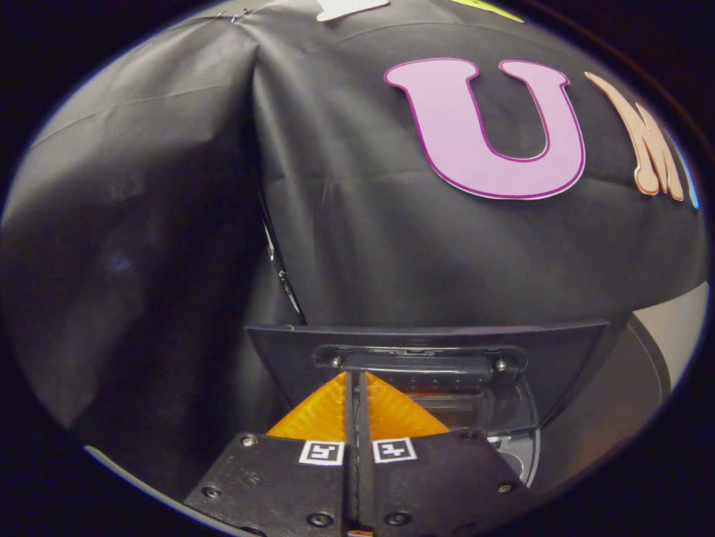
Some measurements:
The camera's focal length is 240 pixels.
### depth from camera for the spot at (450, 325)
451 mm

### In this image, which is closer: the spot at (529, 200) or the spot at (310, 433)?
the spot at (310, 433)

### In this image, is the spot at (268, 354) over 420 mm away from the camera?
no

